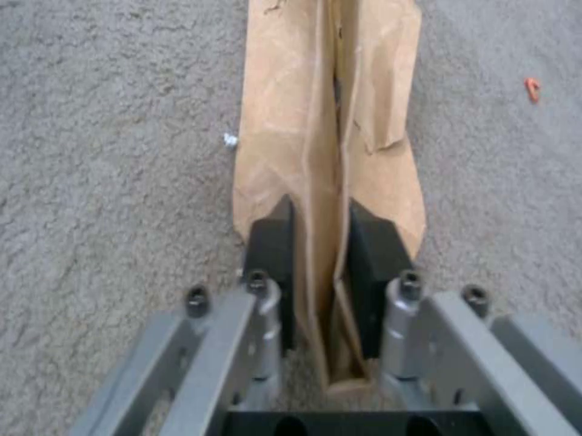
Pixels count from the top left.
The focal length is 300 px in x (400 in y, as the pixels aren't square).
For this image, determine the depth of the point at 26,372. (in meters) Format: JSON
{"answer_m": 0.104}
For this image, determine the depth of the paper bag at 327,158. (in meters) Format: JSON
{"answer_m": 0.126}
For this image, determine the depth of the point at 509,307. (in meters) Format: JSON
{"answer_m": 0.152}
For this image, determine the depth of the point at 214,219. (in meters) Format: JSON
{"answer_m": 0.132}
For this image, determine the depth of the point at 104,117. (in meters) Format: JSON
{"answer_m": 0.132}
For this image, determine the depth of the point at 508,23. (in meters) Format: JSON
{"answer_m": 0.226}
